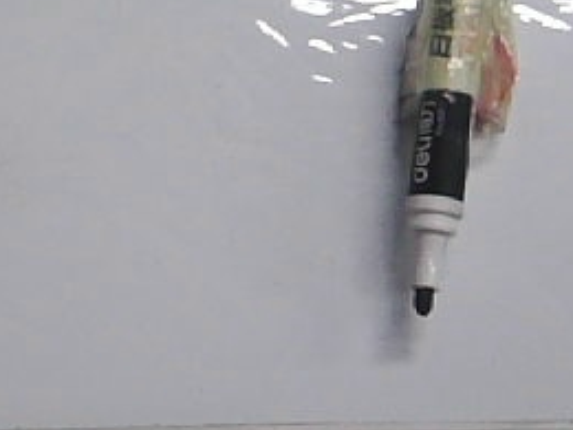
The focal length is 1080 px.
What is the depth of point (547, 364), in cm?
28.5
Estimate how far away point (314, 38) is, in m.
0.304
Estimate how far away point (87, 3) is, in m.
0.306
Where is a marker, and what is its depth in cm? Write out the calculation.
Pixel: (450, 43)
Edge pixels: (408, 54), (480, 67)
Size in the image = sqrt((480 - 408)^2 + (67 - 54)^2) = 73 px
True size: about 1.9 cm
Depth = focal length * true size / size in the image = 1080 * 1.9 / 73 = 28.1 cm
